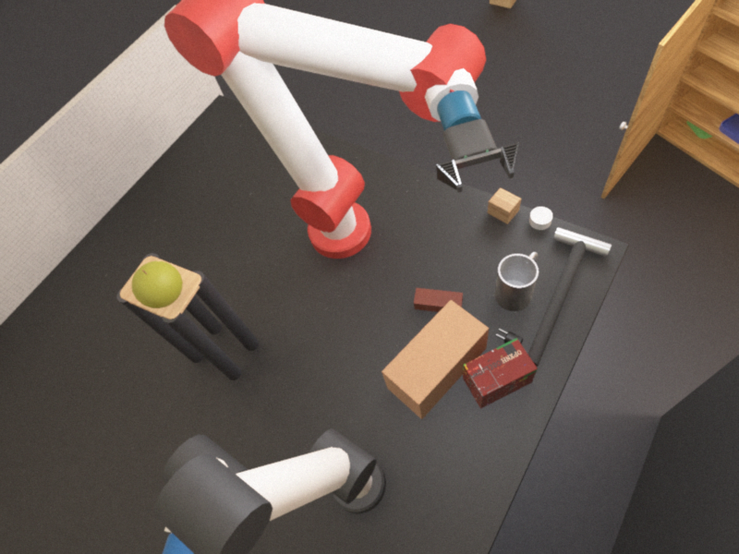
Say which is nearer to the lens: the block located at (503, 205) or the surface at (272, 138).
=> the surface at (272, 138)
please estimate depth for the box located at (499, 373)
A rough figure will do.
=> 93 cm
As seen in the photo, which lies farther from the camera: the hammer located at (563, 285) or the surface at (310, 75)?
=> the surface at (310, 75)
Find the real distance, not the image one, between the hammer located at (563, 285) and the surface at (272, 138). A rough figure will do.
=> 63 cm
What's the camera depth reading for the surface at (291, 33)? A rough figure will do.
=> 81 cm
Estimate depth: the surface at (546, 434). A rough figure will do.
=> 171 cm
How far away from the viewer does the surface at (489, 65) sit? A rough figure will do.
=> 258 cm
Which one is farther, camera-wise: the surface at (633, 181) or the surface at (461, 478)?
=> the surface at (633, 181)
